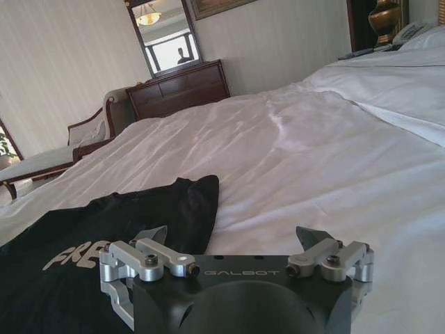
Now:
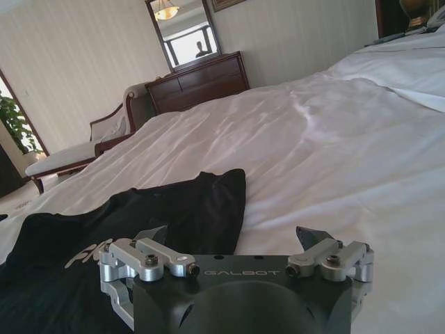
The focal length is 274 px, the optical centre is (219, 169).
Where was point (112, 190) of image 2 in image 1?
[91, 195]
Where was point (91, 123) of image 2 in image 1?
[69, 127]
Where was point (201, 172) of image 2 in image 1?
[178, 178]
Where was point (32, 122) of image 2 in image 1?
[5, 124]
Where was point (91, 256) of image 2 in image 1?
[70, 258]
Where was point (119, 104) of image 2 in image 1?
[99, 109]
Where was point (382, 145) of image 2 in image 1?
[341, 154]
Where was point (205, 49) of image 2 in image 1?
[187, 55]
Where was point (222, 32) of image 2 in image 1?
[204, 39]
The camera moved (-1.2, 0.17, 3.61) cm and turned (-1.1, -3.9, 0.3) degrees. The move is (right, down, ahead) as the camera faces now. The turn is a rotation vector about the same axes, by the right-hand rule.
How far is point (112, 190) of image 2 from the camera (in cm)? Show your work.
Same point in image 1: (91, 195)
Lens distortion: small
With the camera's turn undone = (91, 195) rotated by (1.1, 3.9, -0.3) degrees = (113, 190)
Parallax in x = 113 - 112 = 1 px, too small to triangulate
Depth: about 74.1 cm
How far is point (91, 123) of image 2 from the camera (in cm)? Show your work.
Same point in image 1: (69, 127)
Lens distortion: small
With the camera's turn undone = (69, 127) rotated by (1.1, 3.9, -0.3) degrees = (92, 124)
Parallax in x = 92 - 91 = 1 px, too small to triangulate
Depth: about 390.2 cm
